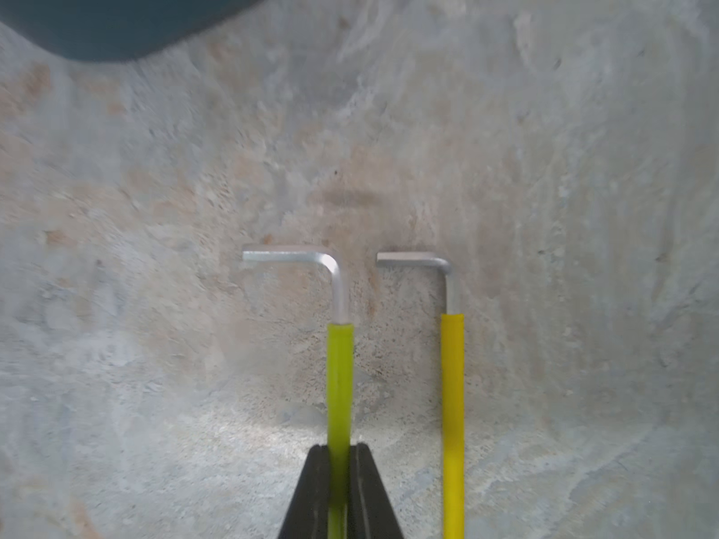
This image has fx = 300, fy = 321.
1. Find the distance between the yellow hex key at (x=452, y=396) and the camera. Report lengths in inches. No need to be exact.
That's 5 inches.
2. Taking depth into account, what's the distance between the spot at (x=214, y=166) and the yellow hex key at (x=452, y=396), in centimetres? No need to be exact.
I'd say 14 centimetres.
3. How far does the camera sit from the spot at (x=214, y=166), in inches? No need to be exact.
Looks like 5 inches.
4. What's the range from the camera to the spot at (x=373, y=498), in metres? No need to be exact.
Estimated at 0.07 metres.
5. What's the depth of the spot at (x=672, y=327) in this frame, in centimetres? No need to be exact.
Roughly 15 centimetres from the viewpoint.
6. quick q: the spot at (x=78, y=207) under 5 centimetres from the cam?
no
